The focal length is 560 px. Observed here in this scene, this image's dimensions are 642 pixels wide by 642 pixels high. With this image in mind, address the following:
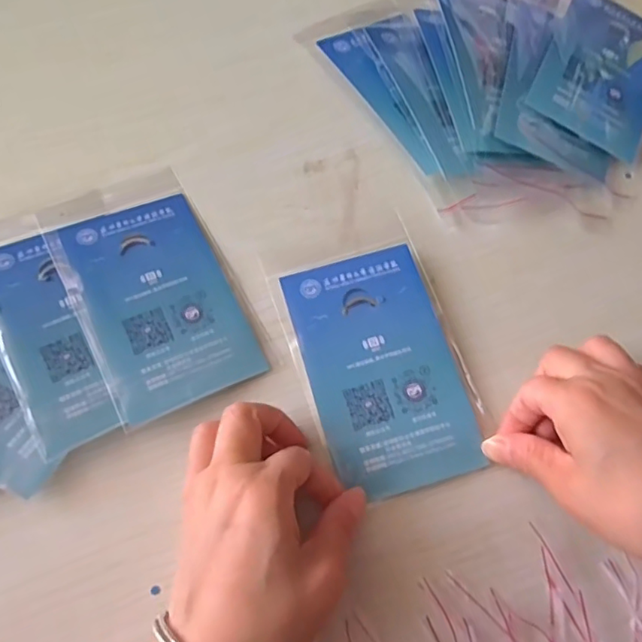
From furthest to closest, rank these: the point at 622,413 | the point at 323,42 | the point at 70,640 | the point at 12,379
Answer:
the point at 323,42, the point at 12,379, the point at 70,640, the point at 622,413

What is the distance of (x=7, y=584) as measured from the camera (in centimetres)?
28.3

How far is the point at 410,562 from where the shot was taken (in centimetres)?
28.0

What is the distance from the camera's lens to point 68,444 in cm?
29.5

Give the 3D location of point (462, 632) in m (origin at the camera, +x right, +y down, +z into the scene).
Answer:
(0.066, 0.146, 0.264)

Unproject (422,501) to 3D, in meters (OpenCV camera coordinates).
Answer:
(0.053, 0.094, 0.293)

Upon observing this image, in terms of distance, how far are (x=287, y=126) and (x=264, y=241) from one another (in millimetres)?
94

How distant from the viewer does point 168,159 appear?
38.3 cm

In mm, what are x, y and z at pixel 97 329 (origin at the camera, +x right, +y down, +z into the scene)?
(-126, 5, 317)

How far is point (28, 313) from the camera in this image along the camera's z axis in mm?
320

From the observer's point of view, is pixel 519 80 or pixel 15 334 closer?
pixel 15 334

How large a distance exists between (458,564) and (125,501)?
17.4 centimetres

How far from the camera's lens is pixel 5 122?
1.316ft

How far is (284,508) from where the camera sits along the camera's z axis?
0.241m

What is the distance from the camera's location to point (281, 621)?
0.735 ft

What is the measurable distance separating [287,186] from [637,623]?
30.6cm

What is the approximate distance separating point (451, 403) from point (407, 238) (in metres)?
0.103

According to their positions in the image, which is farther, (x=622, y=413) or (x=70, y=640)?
(x=70, y=640)

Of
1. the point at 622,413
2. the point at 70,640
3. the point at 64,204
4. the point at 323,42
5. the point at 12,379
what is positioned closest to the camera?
the point at 622,413

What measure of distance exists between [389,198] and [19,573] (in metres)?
0.294

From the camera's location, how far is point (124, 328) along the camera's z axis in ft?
1.041

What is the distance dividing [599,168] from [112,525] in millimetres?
359

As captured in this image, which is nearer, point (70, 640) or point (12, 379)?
point (70, 640)
